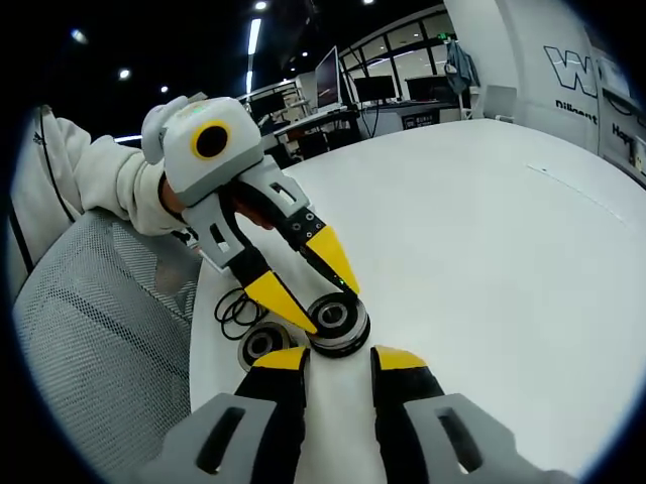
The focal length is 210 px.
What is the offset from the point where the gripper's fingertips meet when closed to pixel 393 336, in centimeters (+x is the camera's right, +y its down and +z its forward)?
(3.5, -0.5, 0.1)

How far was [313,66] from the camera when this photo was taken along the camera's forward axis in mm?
3742

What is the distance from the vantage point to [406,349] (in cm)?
11.6

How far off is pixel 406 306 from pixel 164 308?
0.954 feet

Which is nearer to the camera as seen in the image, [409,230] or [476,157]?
[409,230]

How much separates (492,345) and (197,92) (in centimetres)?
561.1

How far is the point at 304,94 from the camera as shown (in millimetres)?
4076

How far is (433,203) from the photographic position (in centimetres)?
23.2

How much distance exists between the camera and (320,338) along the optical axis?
121 mm

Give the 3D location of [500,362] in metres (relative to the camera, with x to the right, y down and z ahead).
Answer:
(0.100, 0.069, 0.084)

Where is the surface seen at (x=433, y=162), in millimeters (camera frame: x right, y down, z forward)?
(179, -152, 330)

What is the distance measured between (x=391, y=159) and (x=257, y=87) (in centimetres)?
545.1

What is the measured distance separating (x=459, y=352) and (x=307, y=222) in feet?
0.425

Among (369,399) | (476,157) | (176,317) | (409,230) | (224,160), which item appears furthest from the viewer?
(476,157)

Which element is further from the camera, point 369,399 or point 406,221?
point 406,221

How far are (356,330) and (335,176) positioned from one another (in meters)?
0.319

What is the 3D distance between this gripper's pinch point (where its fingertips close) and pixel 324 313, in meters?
0.023

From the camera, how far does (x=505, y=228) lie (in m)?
0.165

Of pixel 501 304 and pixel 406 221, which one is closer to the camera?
pixel 501 304

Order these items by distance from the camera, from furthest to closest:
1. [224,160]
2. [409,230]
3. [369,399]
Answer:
[409,230] → [224,160] → [369,399]

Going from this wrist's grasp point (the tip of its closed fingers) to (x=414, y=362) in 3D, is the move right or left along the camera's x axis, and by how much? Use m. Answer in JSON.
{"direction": "right", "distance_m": 0.030}

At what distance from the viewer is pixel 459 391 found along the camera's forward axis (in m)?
0.083

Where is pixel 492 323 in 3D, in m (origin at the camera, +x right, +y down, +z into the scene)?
(0.105, 0.050, 0.106)

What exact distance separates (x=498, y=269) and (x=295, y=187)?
174 millimetres

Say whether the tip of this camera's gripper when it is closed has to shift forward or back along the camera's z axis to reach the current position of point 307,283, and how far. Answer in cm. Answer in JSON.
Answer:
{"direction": "forward", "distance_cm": 6.0}

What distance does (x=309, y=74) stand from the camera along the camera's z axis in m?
3.829

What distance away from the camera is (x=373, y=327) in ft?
0.446
